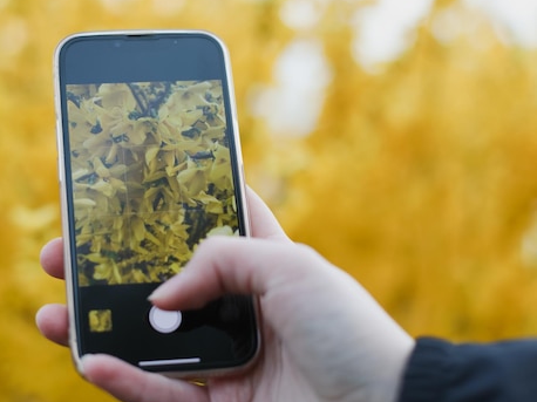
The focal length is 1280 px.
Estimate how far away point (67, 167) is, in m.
0.54
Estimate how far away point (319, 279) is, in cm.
46.7
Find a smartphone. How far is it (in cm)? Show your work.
Pixel: (149, 195)
Edge pixels: (135, 33), (165, 373)
Apparent size = sqrt((165 - 135)^2 + (373 - 33)^2) = 341 px
Actual size: about 14.5 cm
Depth = focal length * actual size / apparent size = 1280 * 14.5 / 341 = 54.4 cm
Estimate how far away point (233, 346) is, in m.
0.52
